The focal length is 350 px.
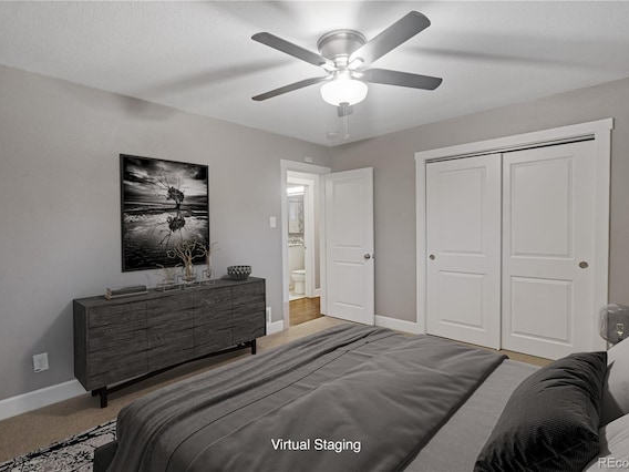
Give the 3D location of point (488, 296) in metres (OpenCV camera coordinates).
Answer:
(1.82, 0.63, 3.60)

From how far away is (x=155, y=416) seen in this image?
4.21 feet

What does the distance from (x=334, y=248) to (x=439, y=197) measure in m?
1.60

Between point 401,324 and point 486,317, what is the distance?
100cm

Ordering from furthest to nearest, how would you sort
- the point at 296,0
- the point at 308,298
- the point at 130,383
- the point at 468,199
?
the point at 308,298
the point at 468,199
the point at 130,383
the point at 296,0

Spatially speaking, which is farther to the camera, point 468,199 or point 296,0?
point 468,199

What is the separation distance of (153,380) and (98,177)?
1.78 metres

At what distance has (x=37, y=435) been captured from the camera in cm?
223

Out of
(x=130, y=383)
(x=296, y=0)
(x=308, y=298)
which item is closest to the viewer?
(x=296, y=0)

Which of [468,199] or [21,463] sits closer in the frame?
[21,463]

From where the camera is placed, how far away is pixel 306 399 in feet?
4.21

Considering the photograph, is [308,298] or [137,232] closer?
[137,232]

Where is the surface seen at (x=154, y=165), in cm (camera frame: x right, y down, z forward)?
(-147, -65, 319)

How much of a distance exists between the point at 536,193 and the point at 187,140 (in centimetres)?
341

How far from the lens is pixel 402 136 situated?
417 cm

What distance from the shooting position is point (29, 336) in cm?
255

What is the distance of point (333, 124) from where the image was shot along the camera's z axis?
12.8 feet

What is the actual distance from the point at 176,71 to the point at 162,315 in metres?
1.89

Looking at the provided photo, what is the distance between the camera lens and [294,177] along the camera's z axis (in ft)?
19.2

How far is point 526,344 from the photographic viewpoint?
11.2 feet

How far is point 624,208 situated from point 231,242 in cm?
361

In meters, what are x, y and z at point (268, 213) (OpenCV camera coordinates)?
(-0.55, -0.27, 4.18)

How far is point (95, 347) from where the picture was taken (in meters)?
2.48
